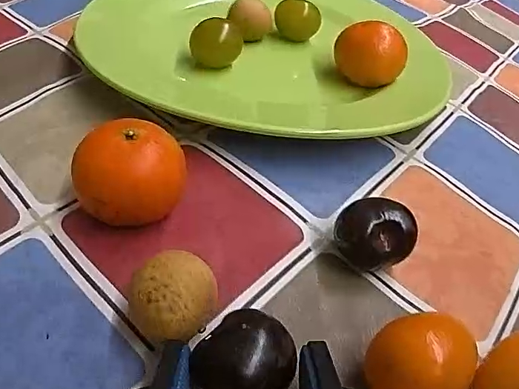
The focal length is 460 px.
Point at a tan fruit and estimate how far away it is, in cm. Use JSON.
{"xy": [173, 295], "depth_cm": 12.1}
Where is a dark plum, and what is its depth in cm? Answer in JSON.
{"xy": [374, 233], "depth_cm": 14.7}
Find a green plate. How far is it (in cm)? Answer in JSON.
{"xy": [295, 106], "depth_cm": 20.0}
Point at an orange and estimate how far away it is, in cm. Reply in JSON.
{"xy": [371, 54], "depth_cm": 21.4}
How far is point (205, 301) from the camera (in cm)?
12.6
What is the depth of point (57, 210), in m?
0.162
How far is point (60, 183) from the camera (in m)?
0.171
